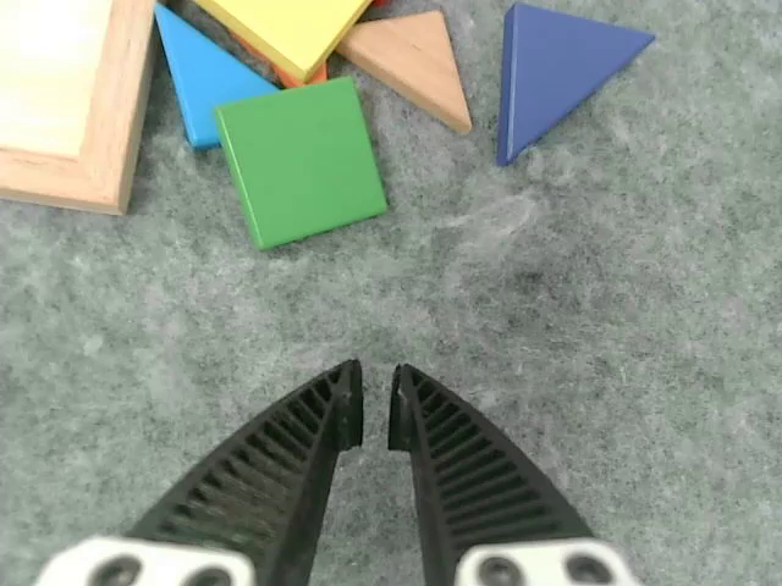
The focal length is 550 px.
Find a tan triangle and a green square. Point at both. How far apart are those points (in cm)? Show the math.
Tan triangle: at (406, 51), depth ≈ 15.4 cm
Green square: at (297, 147), depth ≈ 13.8 cm
Difference in the image plane ≈ 4.1 cm
Depth difference = 15.4 − 13.8 = 1.6 cm
Distance = √(difference in the image plane² + depth difference²) = √(4.1² + 1.6²) = 4.4 cm
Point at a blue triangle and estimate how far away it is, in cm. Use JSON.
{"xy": [560, 55], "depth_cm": 16.2}
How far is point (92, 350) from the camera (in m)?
0.132
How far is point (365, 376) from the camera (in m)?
0.144
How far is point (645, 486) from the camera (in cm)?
15.6
